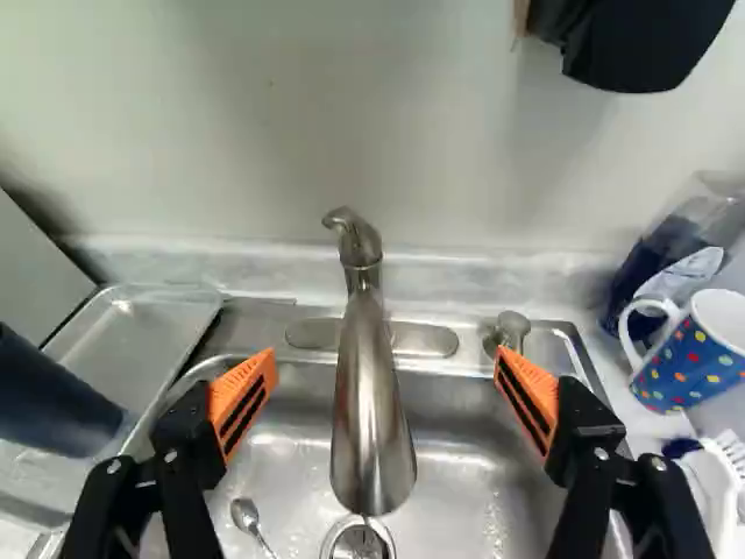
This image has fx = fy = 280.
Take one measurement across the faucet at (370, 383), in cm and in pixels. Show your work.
Actual size ≈ 23.1 cm
Edges: (366, 220), (374, 516)
Size in pixels = sqrt((374 - 366)^2 + (516 - 220)^2) = 296 px
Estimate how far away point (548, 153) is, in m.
0.314
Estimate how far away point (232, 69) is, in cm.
28.3
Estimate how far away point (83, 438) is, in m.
0.303
